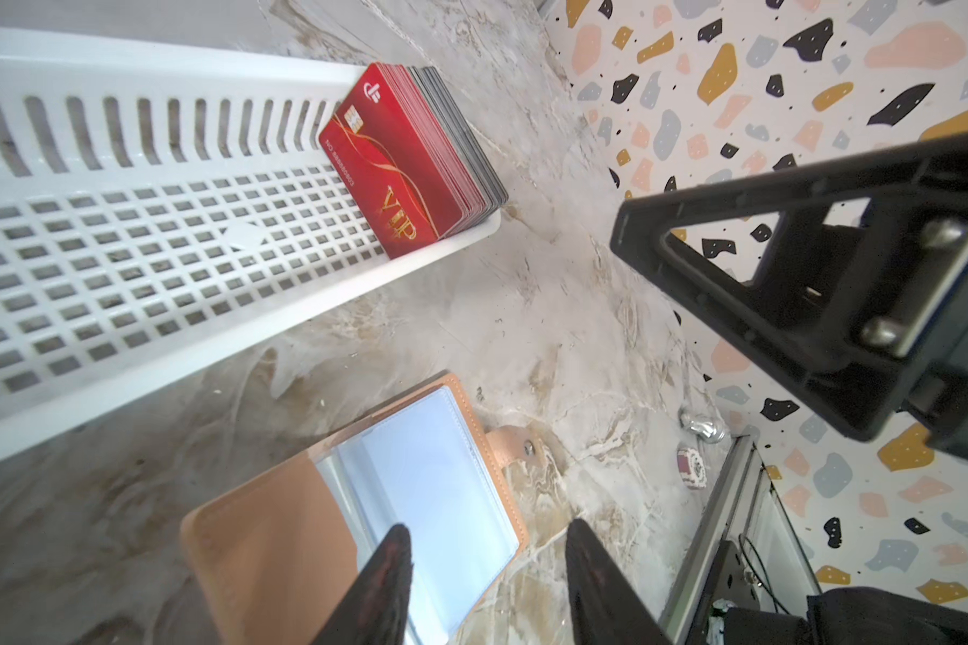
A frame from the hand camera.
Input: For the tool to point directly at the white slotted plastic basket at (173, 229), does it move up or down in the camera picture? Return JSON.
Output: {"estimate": "up"}
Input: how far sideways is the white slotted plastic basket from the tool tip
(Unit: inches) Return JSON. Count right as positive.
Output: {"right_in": -5.2}
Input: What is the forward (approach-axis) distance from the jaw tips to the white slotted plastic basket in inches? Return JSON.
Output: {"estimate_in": 3.6}
